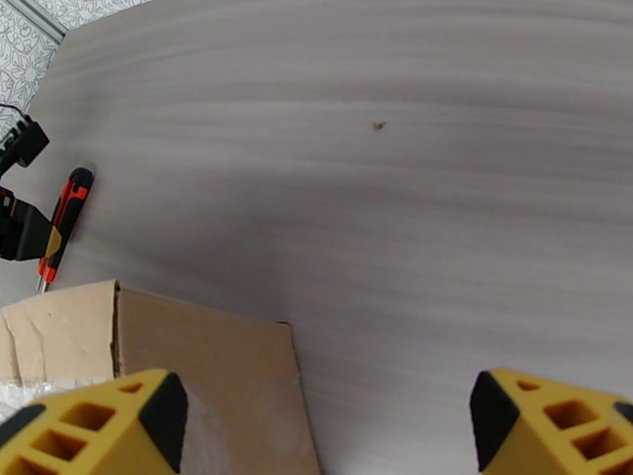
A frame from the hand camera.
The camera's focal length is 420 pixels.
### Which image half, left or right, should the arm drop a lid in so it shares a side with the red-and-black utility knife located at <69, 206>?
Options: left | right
left

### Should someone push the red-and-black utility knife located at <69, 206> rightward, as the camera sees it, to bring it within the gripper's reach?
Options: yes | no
yes

